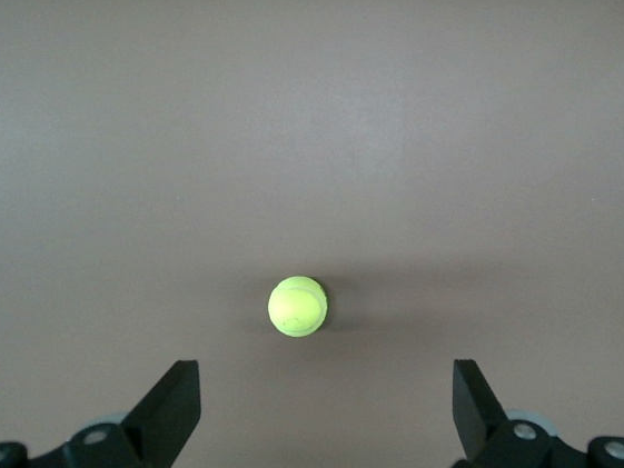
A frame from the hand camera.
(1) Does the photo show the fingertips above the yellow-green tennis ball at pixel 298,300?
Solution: no
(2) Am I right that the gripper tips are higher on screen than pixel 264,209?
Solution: no
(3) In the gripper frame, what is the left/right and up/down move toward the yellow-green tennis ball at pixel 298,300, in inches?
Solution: left 2.0 inches, down 2.5 inches
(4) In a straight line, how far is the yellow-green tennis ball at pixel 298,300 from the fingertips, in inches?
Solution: approx 11.9 inches
